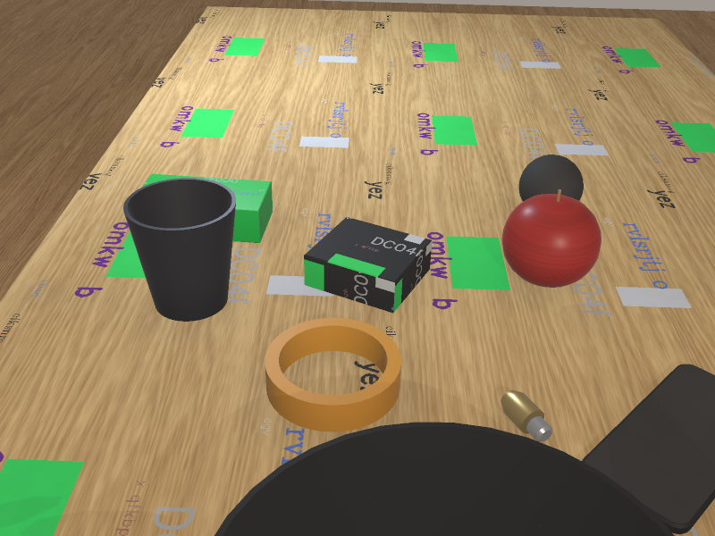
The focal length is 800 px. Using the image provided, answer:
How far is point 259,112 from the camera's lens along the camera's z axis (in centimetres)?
99.9

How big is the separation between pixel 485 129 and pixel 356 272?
39.5 centimetres

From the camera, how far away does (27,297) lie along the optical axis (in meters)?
0.657

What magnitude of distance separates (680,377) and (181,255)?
37.2 centimetres

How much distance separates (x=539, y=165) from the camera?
75.5 cm

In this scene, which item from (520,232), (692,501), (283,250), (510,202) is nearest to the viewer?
(692,501)

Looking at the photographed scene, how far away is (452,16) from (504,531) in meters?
1.129

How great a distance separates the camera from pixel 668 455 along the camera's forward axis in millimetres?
510

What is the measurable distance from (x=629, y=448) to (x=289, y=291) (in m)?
0.296

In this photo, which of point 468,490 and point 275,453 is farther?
point 275,453

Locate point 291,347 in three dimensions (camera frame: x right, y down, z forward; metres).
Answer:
(-0.048, 0.058, 0.583)

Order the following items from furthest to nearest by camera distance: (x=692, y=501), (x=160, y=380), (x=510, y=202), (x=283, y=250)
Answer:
1. (x=510, y=202)
2. (x=283, y=250)
3. (x=160, y=380)
4. (x=692, y=501)

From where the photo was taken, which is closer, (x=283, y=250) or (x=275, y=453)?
(x=275, y=453)

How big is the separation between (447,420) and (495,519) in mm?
146

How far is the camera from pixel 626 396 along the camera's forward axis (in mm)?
568

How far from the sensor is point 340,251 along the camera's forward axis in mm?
666

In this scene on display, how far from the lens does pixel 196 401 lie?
0.555 metres

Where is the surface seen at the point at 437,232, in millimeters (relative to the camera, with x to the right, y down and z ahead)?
(76, -33, 756)

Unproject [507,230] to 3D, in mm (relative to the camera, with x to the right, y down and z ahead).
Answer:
(125, -32, 666)

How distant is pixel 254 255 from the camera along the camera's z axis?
71.6cm

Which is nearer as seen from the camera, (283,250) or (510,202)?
(283,250)

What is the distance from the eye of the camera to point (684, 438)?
52.3 cm

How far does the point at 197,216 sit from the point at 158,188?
3.9cm
